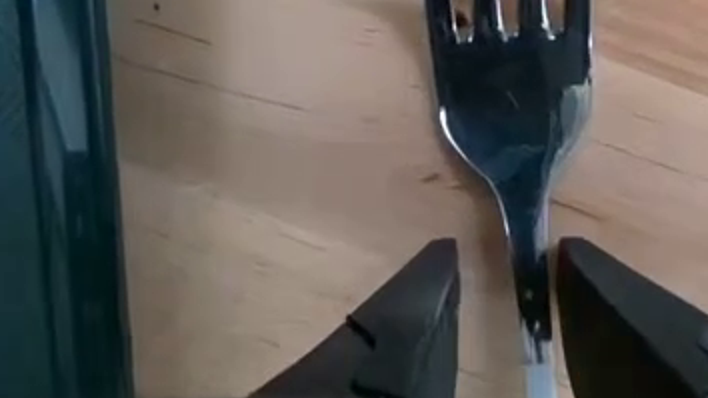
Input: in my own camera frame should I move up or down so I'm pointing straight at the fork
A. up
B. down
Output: A. up
